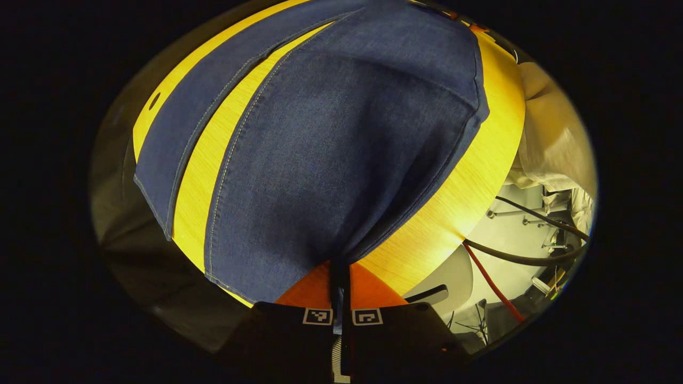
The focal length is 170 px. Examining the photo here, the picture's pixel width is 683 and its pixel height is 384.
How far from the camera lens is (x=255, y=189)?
12.7 cm

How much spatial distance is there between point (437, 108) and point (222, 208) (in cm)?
21.5

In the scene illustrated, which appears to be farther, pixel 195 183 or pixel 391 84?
pixel 195 183

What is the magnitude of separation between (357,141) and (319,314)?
0.121 meters

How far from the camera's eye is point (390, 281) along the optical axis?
0.129 meters

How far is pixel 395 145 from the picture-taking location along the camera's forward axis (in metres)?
0.113

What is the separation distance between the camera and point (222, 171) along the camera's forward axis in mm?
133

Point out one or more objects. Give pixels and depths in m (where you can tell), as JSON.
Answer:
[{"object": "jeans", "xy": [331, 149], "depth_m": 0.117}, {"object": "red cable", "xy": [491, 282]}, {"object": "white chair", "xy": [448, 277]}]

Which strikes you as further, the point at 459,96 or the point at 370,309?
the point at 459,96

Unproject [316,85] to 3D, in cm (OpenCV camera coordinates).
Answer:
(-2.0, -10.0, 11.0)

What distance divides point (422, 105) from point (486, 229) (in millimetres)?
1210

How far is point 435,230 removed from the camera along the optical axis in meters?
0.119

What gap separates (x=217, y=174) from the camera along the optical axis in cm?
13.8

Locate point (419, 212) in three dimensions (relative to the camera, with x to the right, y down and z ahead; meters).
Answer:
(0.058, 0.015, 0.118)

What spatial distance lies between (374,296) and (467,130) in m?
0.154

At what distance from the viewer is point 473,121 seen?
101 mm

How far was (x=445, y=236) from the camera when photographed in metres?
0.119

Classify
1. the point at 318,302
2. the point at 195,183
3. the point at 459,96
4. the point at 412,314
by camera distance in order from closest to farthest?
the point at 412,314 → the point at 318,302 → the point at 459,96 → the point at 195,183
